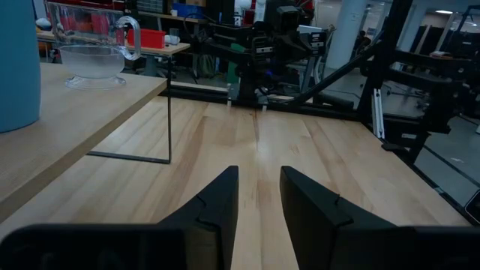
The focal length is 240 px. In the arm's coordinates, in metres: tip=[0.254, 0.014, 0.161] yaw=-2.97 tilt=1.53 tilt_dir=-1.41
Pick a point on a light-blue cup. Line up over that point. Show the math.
Light-blue cup: pixel (19, 45)
Spot straight below the gripper: below the picture
Error right in the picture ≈ -0.163 m
Error up in the picture ≈ 0.076 m
Picture right, in the arm's axes = (cos(yaw), sin(yaw)) = (cos(-2.97), sin(-2.97)) = (-0.985, -0.171)
Picture up, in the arm's axes = (-sin(yaw), cos(yaw)) = (0.171, -0.985)
Move = error right × picture right + error up × picture up = -0.163 × (-0.985, -0.171) + 0.076 × (0.171, -0.985) = (0.174, -0.047) m
Target = tip + move = (0.254, 0.014) + (0.174, -0.047) = (0.428, -0.033) m
Length of the move = √(0.174² + (-0.047)²) = 0.180 m
Already lined up (within 0.02 m)? 0.180 ≥ 0.02, so no
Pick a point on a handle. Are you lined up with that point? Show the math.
Handle: pixel (125, 19)
Spot straight below the gripper: below the picture
Error right in the picture ≈ -0.148 m
Error up in the picture ≈ 0.203 m
Picture right, in the arm's axes = (cos(yaw), sin(yaw)) = (cos(-2.97), sin(-2.97)) = (-0.985, -0.171)
Picture up, in the arm's axes = (-sin(yaw), cos(yaw)) = (0.171, -0.985)
Move = error right × picture right + error up × picture up = -0.148 × (-0.985, -0.171) + 0.203 × (0.171, -0.985) = (0.180, -0.175) m
Target = tip + move = (0.254, 0.014) + (0.180, -0.175) = (0.434, -0.161) m
Length of the move = √(0.180² + (-0.175)²) = 0.251 m
Lined up (within 0.02 m)? 0.251 ≥ 0.02, so no
